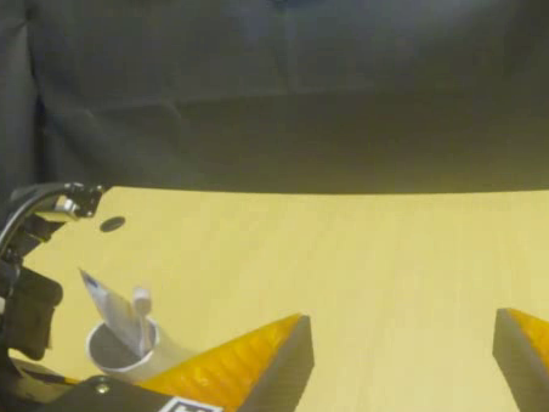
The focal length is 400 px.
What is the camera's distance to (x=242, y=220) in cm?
68.0

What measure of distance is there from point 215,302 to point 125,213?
1.371ft

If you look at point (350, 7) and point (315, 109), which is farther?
point (315, 109)

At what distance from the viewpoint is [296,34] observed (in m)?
0.587

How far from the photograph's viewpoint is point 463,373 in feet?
1.003

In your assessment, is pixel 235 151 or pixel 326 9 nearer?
pixel 326 9

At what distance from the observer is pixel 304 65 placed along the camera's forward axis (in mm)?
610

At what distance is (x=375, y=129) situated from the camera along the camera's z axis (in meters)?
0.608

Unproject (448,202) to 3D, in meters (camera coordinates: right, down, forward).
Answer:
(0.271, -0.002, 0.566)

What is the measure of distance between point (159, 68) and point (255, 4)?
0.929ft

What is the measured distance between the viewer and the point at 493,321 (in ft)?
1.136

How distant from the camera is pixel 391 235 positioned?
53.8cm

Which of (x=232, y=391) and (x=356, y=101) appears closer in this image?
(x=232, y=391)

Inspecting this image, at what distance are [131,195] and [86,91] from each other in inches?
13.11

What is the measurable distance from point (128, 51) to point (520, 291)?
0.897m

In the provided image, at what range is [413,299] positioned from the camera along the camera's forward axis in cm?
41.7

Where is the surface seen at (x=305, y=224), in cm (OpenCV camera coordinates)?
(4.9, 3.3, 62.3)

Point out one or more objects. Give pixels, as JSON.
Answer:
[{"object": "cup", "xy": [115, 351]}]
